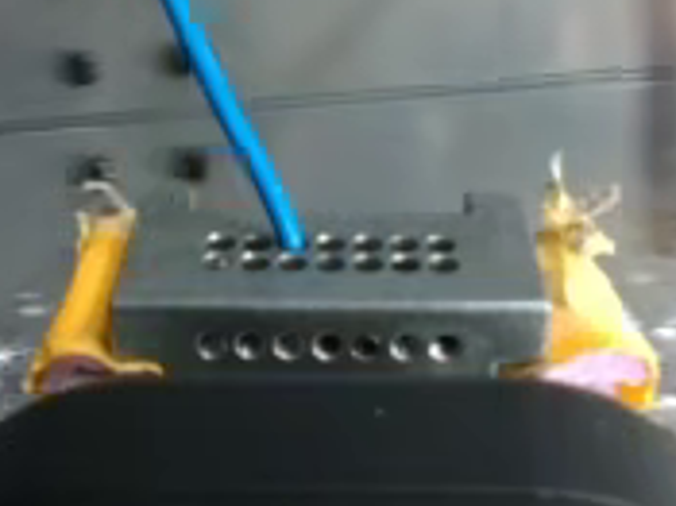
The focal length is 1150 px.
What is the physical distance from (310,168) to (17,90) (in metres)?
0.089

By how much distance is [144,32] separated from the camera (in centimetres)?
32.3

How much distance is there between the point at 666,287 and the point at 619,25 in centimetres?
7.3

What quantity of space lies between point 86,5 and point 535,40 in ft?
0.412

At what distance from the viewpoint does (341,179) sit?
326 millimetres

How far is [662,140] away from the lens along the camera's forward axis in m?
0.307

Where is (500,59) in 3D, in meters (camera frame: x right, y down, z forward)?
(0.044, -0.052, 0.309)

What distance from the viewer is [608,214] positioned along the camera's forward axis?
1.035 ft

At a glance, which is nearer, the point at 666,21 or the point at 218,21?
the point at 666,21

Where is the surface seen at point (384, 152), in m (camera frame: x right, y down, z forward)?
(0.013, -0.028, 0.321)

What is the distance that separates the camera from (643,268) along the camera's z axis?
318mm

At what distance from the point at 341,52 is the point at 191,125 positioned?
0.049 m

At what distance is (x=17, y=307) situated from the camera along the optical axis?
13.97 inches

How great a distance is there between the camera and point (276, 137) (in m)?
0.325

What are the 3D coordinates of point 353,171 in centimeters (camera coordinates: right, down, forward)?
(0.4, -2.3, 32.4)

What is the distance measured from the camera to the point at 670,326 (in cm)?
32.1

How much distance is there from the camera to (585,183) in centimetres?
31.4

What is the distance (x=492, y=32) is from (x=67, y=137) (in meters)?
0.126
